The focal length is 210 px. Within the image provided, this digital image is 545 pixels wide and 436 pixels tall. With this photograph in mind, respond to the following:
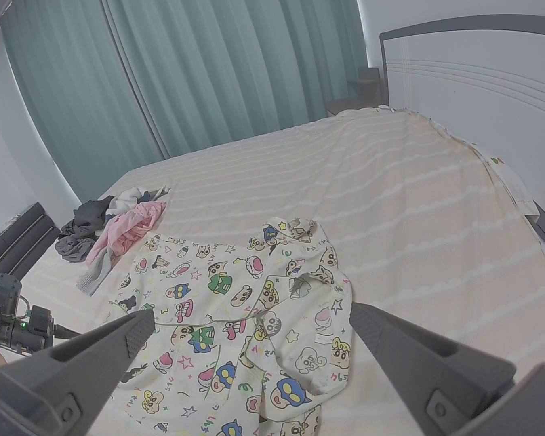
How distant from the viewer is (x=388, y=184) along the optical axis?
45.9 cm

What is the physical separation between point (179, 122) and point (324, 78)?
1.171 m

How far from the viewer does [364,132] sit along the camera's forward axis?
0.669 m

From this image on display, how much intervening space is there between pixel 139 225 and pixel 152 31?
1474 millimetres

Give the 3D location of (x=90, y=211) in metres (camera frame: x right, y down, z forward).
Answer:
(-0.674, -0.015, 0.606)

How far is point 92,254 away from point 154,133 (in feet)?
4.447

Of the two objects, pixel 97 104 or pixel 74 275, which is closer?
pixel 74 275

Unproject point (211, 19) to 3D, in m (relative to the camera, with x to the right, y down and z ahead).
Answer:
(-0.368, -1.323, 1.003)

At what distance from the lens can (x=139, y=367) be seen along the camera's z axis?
11.44 inches

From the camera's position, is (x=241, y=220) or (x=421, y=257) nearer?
(x=421, y=257)

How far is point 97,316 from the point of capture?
1.287ft

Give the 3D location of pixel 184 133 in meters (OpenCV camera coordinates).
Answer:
(-0.710, -0.690, 1.530)

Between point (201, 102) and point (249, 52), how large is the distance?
1.667 ft

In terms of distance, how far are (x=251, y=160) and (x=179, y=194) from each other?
362mm

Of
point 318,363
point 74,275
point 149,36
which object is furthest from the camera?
point 149,36

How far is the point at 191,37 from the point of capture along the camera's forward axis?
3.521ft

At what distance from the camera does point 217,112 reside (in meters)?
1.424

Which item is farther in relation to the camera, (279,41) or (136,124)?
(136,124)

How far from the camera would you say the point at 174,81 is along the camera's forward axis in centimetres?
126.4

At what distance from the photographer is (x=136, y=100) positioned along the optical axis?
52.08 inches

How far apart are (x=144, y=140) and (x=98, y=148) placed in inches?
24.50

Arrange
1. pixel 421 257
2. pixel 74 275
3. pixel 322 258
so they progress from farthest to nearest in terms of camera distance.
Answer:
1. pixel 74 275
2. pixel 322 258
3. pixel 421 257

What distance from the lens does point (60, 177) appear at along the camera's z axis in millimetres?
1741
